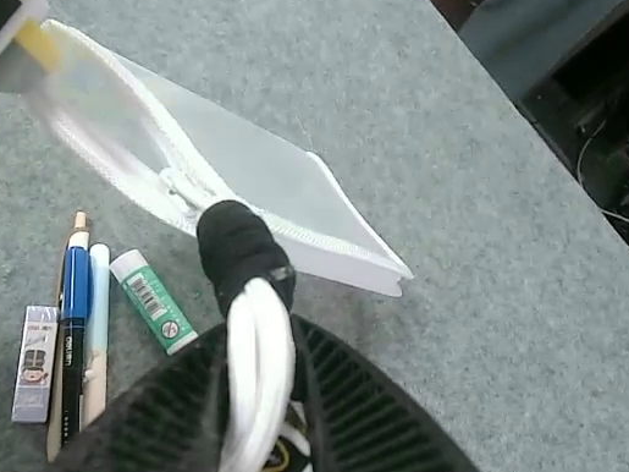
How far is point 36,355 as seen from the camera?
0.283 m

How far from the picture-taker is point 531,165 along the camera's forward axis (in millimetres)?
492

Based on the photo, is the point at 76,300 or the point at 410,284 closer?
the point at 76,300

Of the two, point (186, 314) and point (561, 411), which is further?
point (561, 411)

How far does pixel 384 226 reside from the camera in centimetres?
41.0

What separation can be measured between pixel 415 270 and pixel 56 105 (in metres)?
0.288

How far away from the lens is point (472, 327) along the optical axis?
407 mm

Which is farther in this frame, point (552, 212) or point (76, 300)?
point (552, 212)

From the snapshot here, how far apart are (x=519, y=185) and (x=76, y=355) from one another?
14.60 inches

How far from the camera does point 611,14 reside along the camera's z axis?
3.660ft

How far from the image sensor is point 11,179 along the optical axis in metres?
0.324

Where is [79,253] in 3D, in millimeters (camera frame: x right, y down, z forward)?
(-130, 10, 306)

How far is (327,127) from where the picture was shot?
16.65 inches

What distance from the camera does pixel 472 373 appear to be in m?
0.393

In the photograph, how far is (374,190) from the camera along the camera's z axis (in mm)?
418

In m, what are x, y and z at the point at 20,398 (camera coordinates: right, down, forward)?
(-0.147, 0.081, 0.274)

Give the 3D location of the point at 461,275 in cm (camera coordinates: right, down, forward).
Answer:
(11.1, 3.0, 42.0)

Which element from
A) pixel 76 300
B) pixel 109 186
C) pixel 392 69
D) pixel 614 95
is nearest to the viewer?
pixel 76 300

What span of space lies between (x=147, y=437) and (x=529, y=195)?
17.62 inches

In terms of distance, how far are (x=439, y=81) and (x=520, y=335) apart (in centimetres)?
22.4

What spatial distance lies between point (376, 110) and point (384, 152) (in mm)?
37

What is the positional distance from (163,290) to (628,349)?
1.234ft

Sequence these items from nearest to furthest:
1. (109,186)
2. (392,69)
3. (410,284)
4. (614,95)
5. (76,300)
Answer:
(76,300), (109,186), (410,284), (392,69), (614,95)
